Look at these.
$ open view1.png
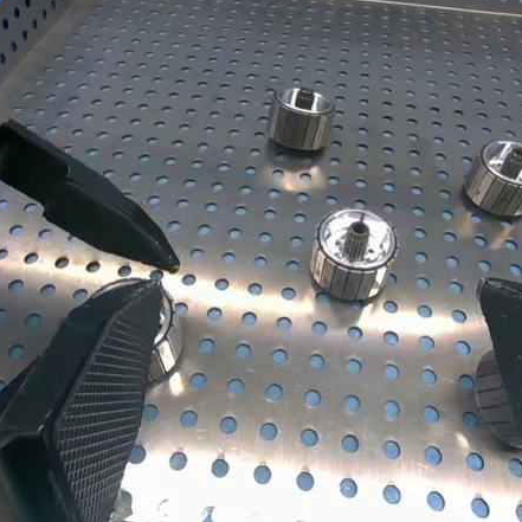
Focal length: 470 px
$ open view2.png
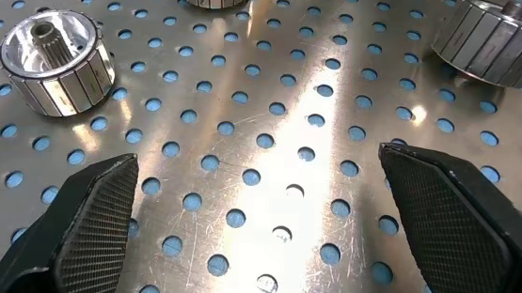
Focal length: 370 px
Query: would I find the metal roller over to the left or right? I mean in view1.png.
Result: right
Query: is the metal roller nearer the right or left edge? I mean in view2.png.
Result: left
